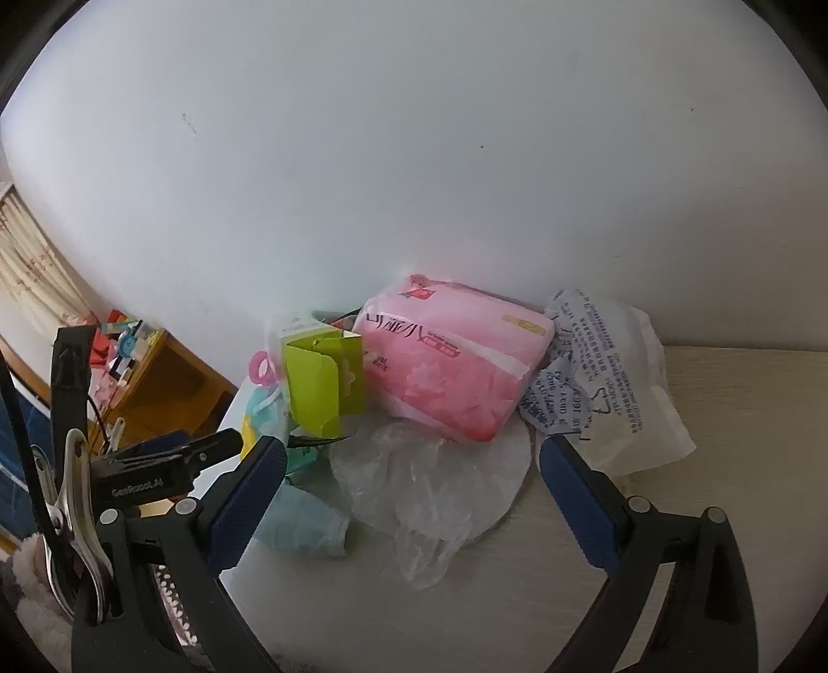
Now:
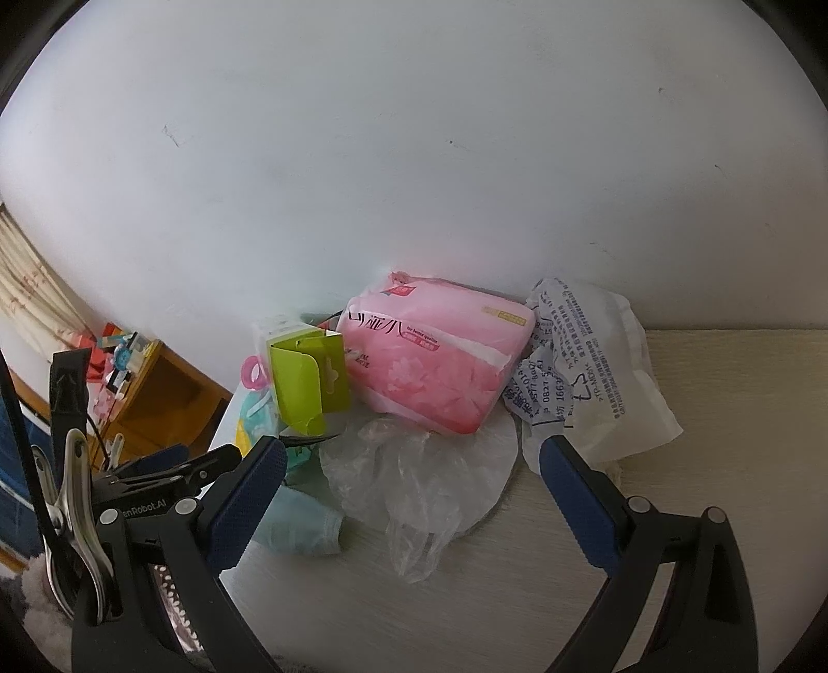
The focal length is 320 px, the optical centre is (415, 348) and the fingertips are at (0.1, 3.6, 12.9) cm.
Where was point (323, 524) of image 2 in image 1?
[329, 526]
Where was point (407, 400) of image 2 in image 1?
[425, 406]
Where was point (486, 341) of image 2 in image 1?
[506, 350]
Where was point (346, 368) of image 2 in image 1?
[364, 371]
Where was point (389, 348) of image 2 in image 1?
[409, 353]
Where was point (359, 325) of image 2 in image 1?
[377, 327]
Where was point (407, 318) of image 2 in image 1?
[427, 323]
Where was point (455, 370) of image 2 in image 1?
[474, 377]
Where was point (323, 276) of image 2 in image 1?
[337, 275]
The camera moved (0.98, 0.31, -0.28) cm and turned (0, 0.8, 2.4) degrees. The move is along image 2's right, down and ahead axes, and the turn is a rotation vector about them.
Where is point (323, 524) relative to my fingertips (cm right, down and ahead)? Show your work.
Same point in image 1: (329, 526)
Lens distortion: too large to triangulate
Estimated depth ≈ 25.2 cm
Right of the camera ≈ -8.4 cm
Down from the camera ≈ 16.1 cm
From the fingertips = (right, down, depth) - fingertips = (-8.4, 16.1, 25.2) - (0.1, 3.6, 12.9) = (-8.5, 12.5, 12.3) cm
If I closed now, would that point be between the fingertips? no
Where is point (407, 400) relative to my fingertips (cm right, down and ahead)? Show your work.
Same point in image 1: (425, 406)
Lens distortion: small
Without the rotation = (425, 406) rotated by (0, -0.8, -2.4) degrees = (423, 406)
Shift in x = 423 - 407 = 16 px
Pixels from centre = 423 - 415 = 8 px
Depth = (focal length × move right - pixels from centre × move ahead) / shift = (320 × 0.98 - 8 × (-0.28)) / 16 = (313.6 - (-2.24)) / 16 = 315.84 / 16 = 19.7 cm
Right of the camera = (x - centre x) × depth / focal length = (407 - 415) × 19.7 / 320 = -0.5 cm
Down from the camera = (y - centre y) × depth / focal length = (400 - 348) × 19.7 / 320 = 3.2 cm
From the fingertips = (right, down, depth) - fingertips = (-0.5, 3.2, 19.7) - (0.1, 3.6, 12.9) = (-0.6, -0.4, 6.8) cm
If I closed now, would that point be between the fingertips? no
